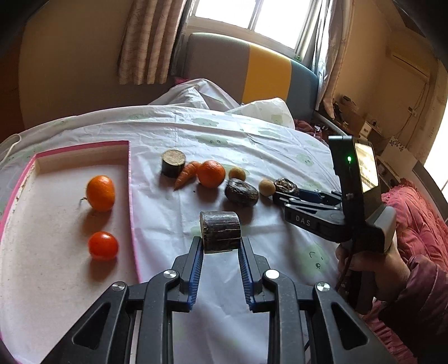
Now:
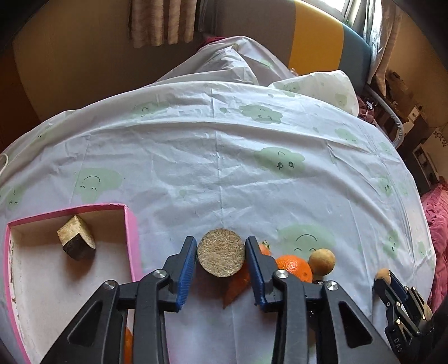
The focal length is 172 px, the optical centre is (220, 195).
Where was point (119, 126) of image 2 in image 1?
[120, 123]
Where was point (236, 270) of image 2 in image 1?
[181, 163]
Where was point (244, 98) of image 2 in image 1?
[195, 115]
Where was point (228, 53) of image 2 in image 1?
[190, 91]
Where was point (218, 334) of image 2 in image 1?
[170, 204]
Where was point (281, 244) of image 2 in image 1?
hidden
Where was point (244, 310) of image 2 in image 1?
[187, 194]
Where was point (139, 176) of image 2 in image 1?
[132, 142]
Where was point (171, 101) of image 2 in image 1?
[151, 114]
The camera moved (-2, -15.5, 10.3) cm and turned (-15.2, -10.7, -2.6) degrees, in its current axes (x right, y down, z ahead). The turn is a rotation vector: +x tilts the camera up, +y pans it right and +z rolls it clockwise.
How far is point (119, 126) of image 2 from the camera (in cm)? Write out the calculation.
Match in image 1: (120, 123)
Lens distortion: too large to triangulate
Estimated depth ~ 18.2 cm
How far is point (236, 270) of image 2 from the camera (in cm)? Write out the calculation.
Match in image 1: (181, 163)
Lens distortion: too large to triangulate
Estimated depth ~ 11.0 cm
